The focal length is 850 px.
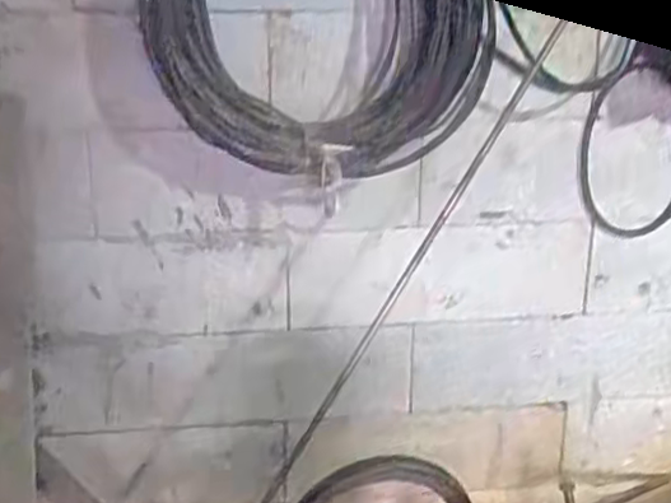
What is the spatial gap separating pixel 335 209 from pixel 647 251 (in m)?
0.649

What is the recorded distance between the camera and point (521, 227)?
5.142 feet

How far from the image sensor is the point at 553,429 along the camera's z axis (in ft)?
5.576

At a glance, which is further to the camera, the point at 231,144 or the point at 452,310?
the point at 452,310

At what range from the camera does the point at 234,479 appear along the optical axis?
162.3cm

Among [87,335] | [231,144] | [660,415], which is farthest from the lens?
[660,415]

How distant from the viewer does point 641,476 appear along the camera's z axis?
178.9 centimetres

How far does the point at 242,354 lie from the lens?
1543mm

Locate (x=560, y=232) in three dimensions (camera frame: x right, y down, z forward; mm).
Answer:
(422, -36, 1590)

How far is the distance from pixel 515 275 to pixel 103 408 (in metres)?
0.805

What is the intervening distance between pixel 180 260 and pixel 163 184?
0.516 feet

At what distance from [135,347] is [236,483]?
0.342 meters

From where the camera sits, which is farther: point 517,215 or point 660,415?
point 660,415

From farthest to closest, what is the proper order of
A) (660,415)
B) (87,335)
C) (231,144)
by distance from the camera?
1. (660,415)
2. (87,335)
3. (231,144)

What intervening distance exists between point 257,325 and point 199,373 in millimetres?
143

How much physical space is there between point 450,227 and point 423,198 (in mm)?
115

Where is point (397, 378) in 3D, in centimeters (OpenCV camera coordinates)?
(11.9, 24.3, 161.5)

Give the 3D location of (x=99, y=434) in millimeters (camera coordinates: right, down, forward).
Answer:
(-443, 345, 1588)

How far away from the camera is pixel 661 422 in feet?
5.718

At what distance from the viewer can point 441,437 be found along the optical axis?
165.7 centimetres

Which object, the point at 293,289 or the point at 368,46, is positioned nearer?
the point at 368,46

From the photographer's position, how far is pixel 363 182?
137.7 centimetres

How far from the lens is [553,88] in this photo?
4.876ft
